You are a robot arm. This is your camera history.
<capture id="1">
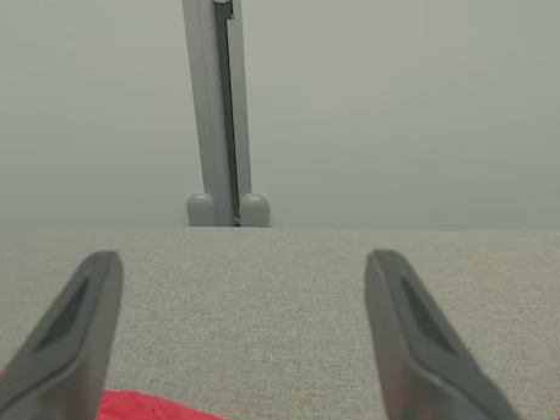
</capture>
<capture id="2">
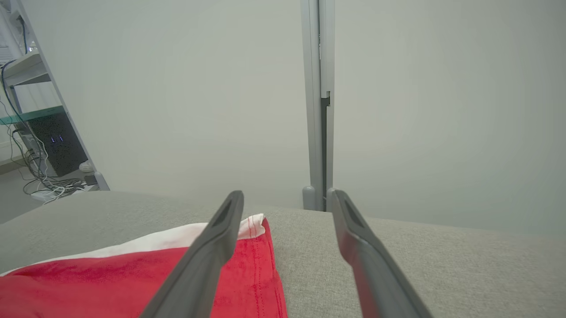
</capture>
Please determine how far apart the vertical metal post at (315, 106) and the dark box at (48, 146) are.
around 220.4 centimetres
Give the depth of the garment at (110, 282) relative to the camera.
around 20.7 centimetres
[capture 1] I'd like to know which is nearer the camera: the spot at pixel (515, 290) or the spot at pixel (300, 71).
the spot at pixel (515, 290)
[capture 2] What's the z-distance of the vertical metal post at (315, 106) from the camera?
around 55.6 centimetres
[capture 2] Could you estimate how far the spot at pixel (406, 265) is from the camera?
around 22.0 centimetres
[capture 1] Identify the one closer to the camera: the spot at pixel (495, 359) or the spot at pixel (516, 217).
the spot at pixel (495, 359)
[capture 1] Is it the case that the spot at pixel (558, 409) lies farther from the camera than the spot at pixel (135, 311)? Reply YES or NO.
NO
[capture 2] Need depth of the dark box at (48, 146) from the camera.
around 164.0 centimetres
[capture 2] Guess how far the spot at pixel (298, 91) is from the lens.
around 55.0 centimetres
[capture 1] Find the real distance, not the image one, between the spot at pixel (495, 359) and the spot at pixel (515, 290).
around 7.8 centimetres
